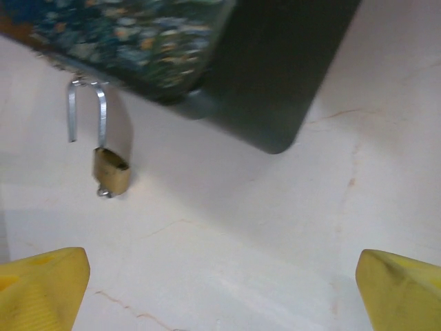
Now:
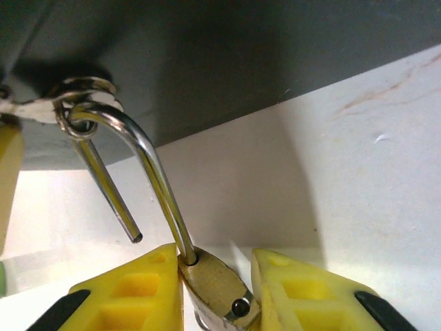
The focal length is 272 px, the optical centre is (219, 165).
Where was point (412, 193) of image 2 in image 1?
[299, 173]
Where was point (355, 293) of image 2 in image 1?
on the gripper
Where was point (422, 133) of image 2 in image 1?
[314, 147]
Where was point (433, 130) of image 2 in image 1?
[318, 147]
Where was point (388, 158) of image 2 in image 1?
[297, 154]
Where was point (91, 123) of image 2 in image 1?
moved
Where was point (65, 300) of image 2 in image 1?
on the gripper
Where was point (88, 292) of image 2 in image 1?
on the gripper
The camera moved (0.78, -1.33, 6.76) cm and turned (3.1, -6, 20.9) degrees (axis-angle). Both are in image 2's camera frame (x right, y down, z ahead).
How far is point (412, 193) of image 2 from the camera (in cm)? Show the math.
Match in image 1: (299, 173)
Lens distortion: small
Without the rotation = (299, 173) rotated by (-3.1, 6, -20.9) degrees = (331, 153)
Parallax in x = 331 − 412 = -81 px
Pixels from centre = 331 − 219 = 112 px
Depth = (focal length × move right − pixels from centre × move ahead) ÷ parallax = (272 × 0.78 − 112 × 6.76) ÷ (-81) = (212.16 − 757.12) ÷ (-81) = -544.96 ÷ (-81) = 6.7 cm
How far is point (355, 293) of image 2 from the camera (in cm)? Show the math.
Match in image 1: it moves with the camera, so can't triangulate
Estimated depth ≈ 6.3 cm
